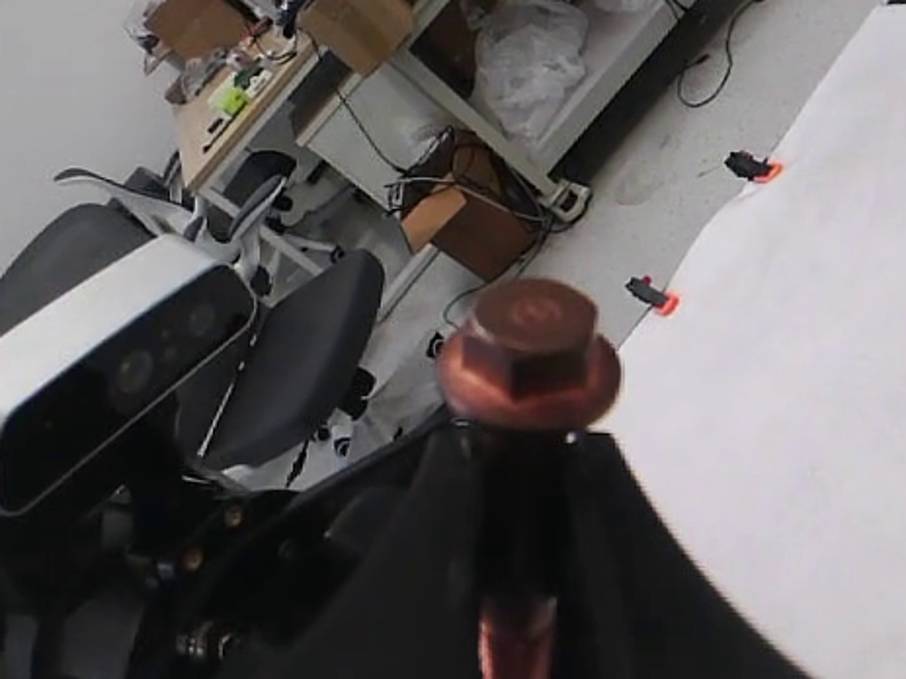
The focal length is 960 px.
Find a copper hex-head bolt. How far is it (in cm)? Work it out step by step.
Pixel: (530, 363)
Edge pixels: (442, 355), (616, 355)
Size in pixels = 616 - 442 = 174 px
Actual size ≈ 1.8 cm
Distance from the camera = focal length × actual size / size in pixels = 960 × 1.8 / 174 = 9.9 cm
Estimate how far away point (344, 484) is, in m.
0.21
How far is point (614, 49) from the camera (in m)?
2.83
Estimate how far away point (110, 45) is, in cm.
361.3
